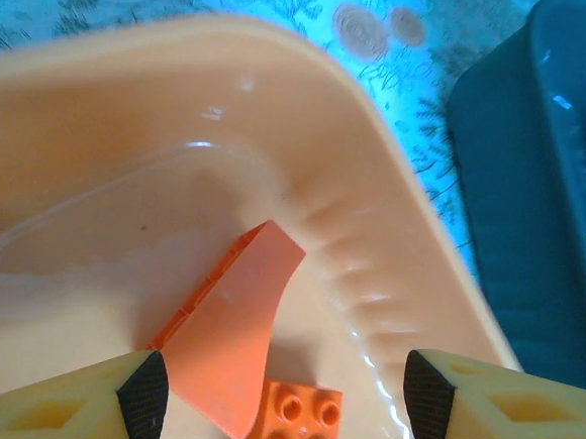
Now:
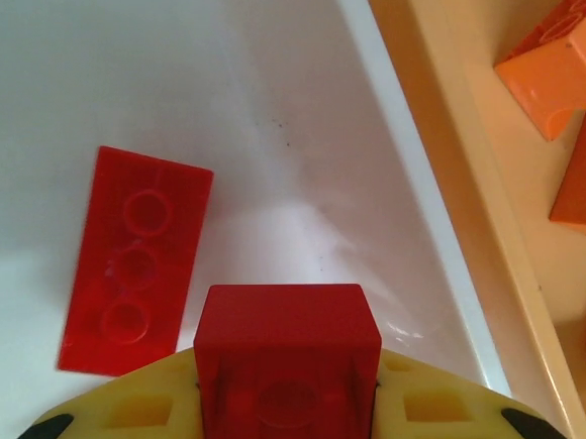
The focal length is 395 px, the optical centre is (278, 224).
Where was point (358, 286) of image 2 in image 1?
moved
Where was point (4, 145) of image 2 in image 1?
out of view
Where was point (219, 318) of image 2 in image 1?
out of view
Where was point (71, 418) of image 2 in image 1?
on the gripper
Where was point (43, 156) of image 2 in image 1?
out of view
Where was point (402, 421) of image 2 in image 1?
on the gripper
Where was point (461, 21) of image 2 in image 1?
[92, 319]
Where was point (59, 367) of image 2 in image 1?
out of view
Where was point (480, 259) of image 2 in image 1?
out of view
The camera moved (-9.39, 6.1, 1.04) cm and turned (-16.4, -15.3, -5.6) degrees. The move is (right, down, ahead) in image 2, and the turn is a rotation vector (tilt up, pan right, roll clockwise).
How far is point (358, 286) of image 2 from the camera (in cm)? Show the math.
In image 1: it moved, so can't triangulate
Depth ≈ 8.3 cm
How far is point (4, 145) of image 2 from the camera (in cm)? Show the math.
In image 1: out of view, so can't triangulate
Depth ≈ 12.2 cm
